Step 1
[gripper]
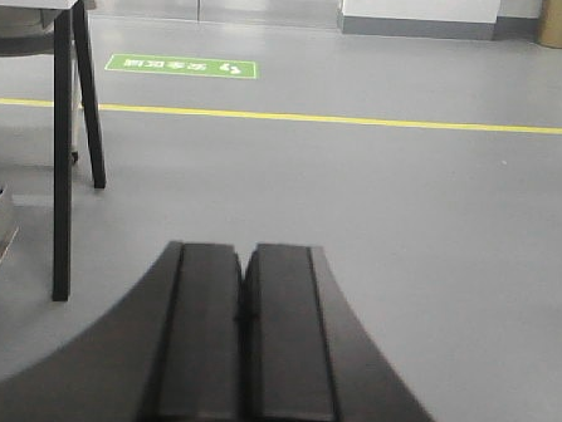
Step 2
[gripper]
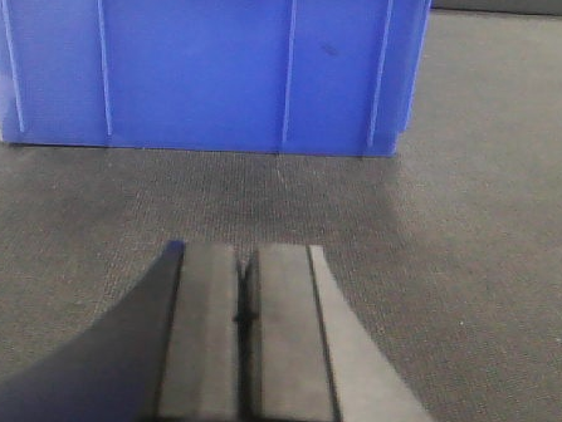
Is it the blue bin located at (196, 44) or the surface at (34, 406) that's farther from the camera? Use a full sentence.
Between the blue bin located at (196, 44) and the surface at (34, 406), the object deeper in the scene is the blue bin located at (196, 44).

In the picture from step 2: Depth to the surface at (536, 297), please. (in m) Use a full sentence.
The camera sees the surface at (536, 297) at a depth of 0.36 meters.

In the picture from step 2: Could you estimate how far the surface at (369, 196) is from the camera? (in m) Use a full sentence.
Along the camera's viewing axis, the surface at (369, 196) is 0.44 meters out.

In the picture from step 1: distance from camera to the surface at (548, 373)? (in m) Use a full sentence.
The surface at (548, 373) lies at roughly 1.46 meters from the camera.

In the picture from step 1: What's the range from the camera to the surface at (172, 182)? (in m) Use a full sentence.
The surface at (172, 182) sits 2.05 meters from the camera.

